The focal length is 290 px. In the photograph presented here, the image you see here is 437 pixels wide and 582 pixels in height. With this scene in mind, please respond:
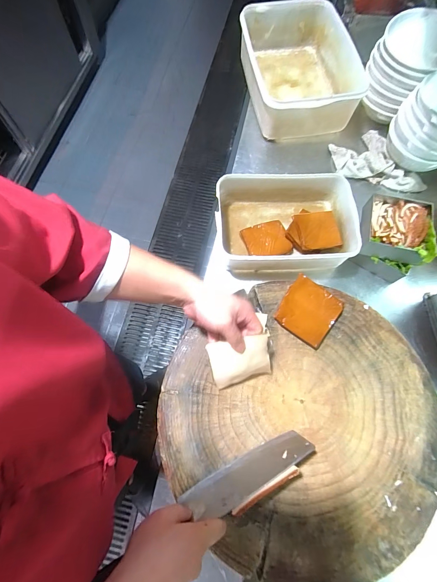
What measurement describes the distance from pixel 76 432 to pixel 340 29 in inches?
44.24

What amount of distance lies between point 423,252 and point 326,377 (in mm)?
307

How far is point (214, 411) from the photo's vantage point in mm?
487

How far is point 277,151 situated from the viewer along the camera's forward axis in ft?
2.582

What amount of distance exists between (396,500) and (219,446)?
27.8 cm

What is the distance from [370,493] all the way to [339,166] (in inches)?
28.29

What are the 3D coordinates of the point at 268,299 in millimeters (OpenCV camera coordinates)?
(95, 16, 552)

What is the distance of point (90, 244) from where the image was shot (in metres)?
0.371

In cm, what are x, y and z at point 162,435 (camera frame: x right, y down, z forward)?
(-9.0, 23.1, 46.6)

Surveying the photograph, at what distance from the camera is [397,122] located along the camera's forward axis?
68.6 centimetres

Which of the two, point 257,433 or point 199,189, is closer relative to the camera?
point 257,433

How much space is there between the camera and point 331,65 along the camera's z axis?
33.38 inches

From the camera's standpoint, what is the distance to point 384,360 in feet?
1.698

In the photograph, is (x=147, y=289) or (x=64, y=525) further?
(x=147, y=289)

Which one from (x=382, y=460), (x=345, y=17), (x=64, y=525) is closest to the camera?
(x=64, y=525)

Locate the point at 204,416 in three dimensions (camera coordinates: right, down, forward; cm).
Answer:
(-2.4, 20.7, 48.1)

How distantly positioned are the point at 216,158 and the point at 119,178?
65.4 cm

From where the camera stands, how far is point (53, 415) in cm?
26.8

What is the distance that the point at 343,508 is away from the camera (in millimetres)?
444

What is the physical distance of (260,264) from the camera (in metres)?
0.623

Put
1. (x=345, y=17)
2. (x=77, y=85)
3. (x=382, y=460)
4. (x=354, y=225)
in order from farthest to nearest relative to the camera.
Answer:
(x=77, y=85), (x=345, y=17), (x=354, y=225), (x=382, y=460)

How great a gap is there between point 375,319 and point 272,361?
208 mm
